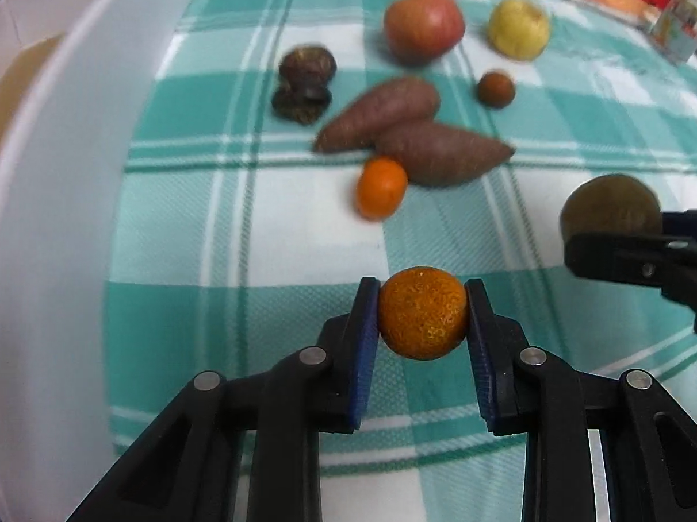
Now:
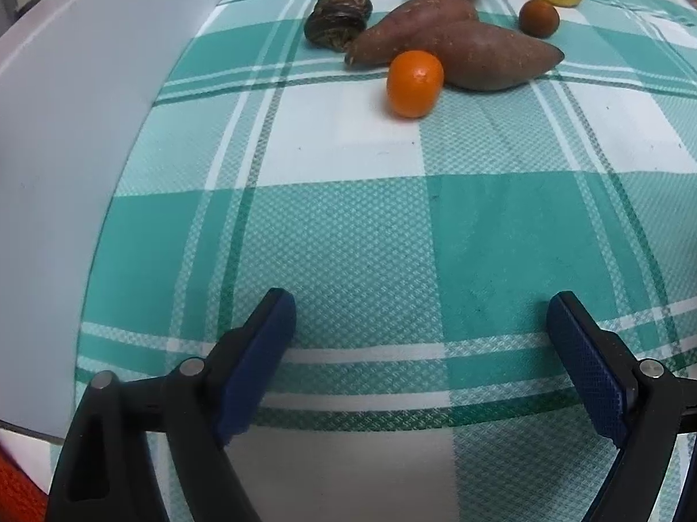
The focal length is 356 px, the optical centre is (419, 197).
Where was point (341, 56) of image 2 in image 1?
[308, 133]
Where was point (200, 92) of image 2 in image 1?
[172, 163]
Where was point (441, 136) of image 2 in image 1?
[402, 239]
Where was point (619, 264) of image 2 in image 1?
hidden
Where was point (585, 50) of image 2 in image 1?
[536, 122]
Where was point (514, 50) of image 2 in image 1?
[471, 156]
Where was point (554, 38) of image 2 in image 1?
[508, 111]
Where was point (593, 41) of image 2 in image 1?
[545, 109]
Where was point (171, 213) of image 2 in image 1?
[173, 308]
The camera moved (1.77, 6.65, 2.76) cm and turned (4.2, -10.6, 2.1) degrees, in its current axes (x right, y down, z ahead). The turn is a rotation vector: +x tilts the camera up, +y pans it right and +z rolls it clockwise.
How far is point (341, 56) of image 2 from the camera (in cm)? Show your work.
Match in image 1: (308, 133)
Lens distortion: too large to triangulate
Depth by eye ~ 21.3 cm
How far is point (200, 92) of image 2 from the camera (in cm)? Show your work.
Match in image 1: (172, 163)
Lens distortion: too large to triangulate
Depth by eye ~ 19.2 cm
